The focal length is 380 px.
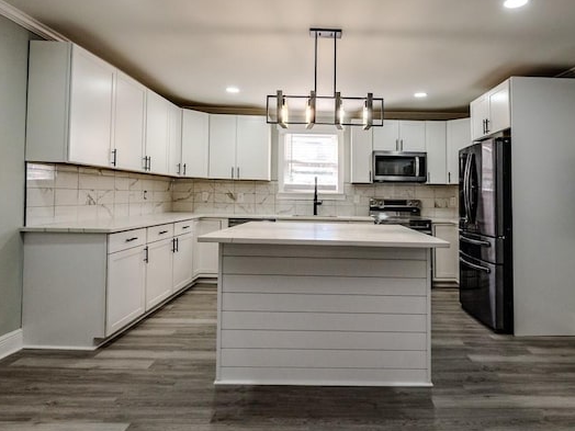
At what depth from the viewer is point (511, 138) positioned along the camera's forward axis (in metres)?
3.28

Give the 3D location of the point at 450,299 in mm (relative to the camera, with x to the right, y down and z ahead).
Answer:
(1896, 983, 4321)

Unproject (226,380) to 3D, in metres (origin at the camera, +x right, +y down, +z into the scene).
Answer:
(-0.37, 1.02, 2.36)

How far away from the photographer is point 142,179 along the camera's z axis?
187 inches

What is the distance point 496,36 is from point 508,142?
2.95 feet

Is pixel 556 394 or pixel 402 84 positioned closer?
pixel 556 394

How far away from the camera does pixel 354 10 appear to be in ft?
8.37

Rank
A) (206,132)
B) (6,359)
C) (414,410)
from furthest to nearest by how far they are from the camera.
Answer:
(206,132)
(6,359)
(414,410)

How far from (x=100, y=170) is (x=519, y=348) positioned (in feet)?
13.5

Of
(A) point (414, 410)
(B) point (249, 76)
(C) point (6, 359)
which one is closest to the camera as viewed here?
(A) point (414, 410)

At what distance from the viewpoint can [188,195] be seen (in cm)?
563

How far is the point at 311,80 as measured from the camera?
13.2ft

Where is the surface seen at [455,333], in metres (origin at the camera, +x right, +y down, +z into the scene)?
(1.47, 1.04, 3.24)

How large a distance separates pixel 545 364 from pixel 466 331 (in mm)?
730

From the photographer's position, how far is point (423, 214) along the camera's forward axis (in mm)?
5461

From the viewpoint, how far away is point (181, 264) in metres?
4.50

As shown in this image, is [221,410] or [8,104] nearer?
[221,410]

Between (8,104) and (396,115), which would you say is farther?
(396,115)

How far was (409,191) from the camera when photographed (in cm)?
550

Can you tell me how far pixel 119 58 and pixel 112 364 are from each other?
2677 millimetres

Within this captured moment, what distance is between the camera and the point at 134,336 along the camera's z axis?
3217 millimetres

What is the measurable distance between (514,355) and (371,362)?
1.27 metres

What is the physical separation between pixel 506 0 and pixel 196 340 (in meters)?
3.26
